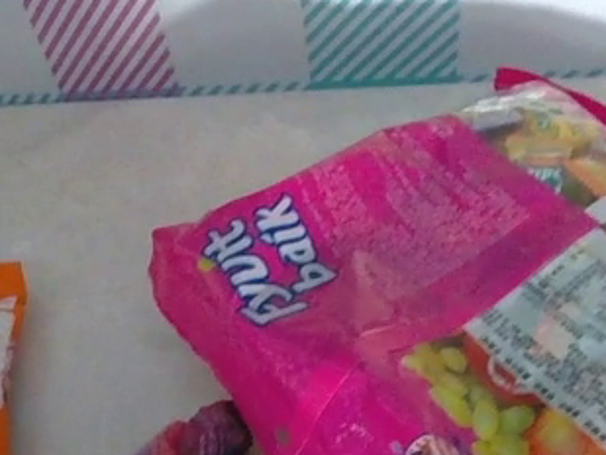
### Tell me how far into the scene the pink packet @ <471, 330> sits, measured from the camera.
about 0.295 m

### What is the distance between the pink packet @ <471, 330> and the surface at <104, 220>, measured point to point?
about 0.226 m

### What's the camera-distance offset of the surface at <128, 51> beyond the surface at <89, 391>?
about 0.146 m

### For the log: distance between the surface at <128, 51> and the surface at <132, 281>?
about 0.176 m

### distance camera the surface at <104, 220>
about 0.432 m

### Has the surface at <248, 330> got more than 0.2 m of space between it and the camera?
yep

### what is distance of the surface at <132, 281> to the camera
about 0.399 m

